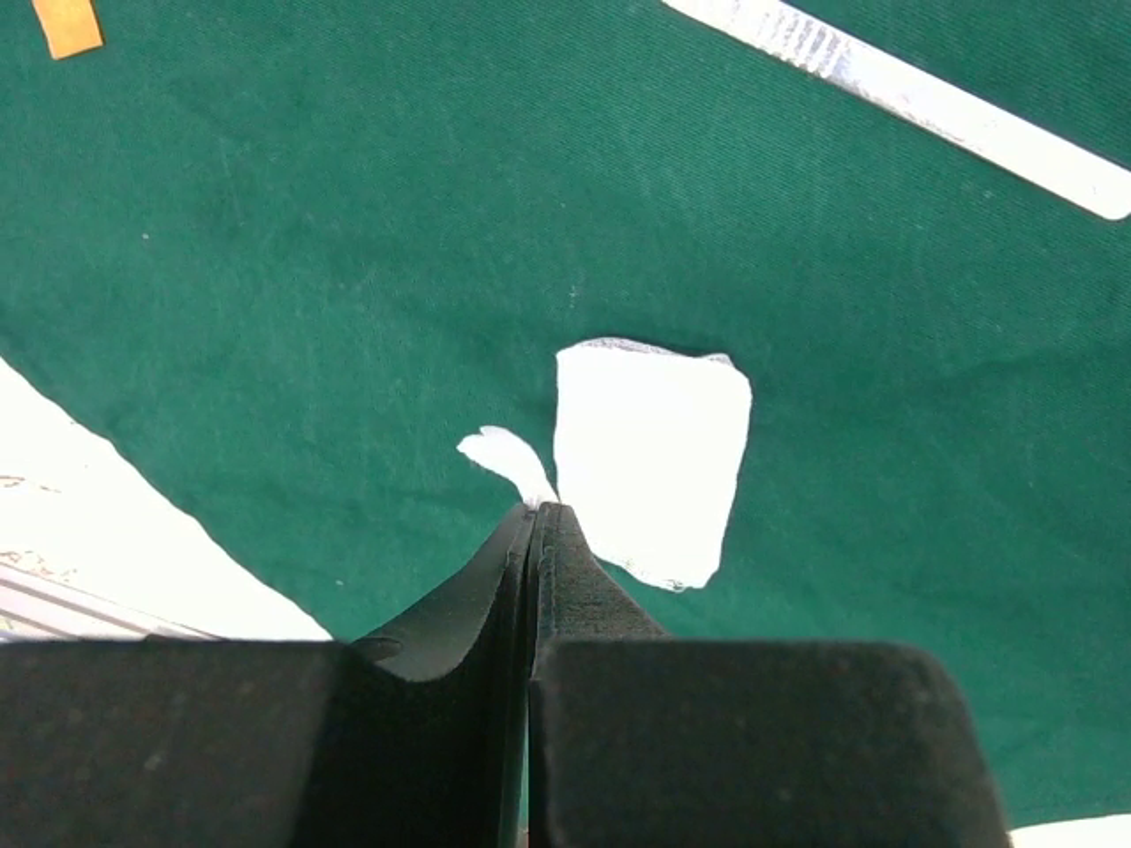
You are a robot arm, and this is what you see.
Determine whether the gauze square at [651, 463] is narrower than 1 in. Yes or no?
No

